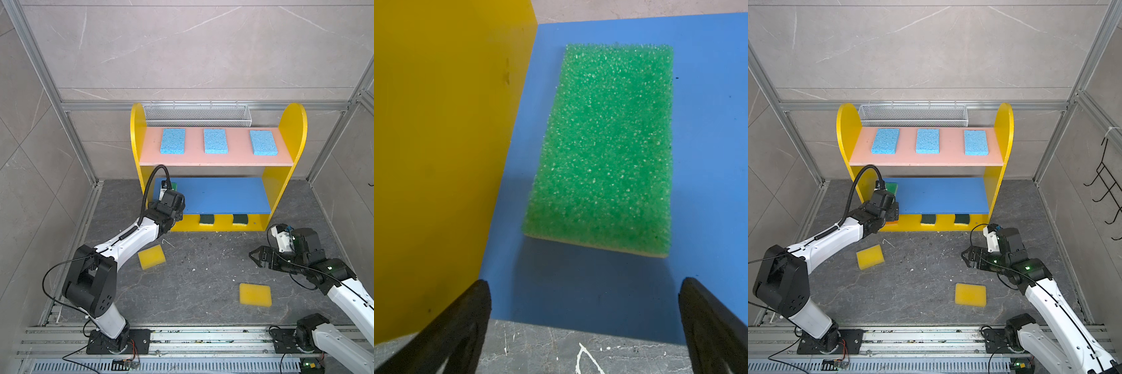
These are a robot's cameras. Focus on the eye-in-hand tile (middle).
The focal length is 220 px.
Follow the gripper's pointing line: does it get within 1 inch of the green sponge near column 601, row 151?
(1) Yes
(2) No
2
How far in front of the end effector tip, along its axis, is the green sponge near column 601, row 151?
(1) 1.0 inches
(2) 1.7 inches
2
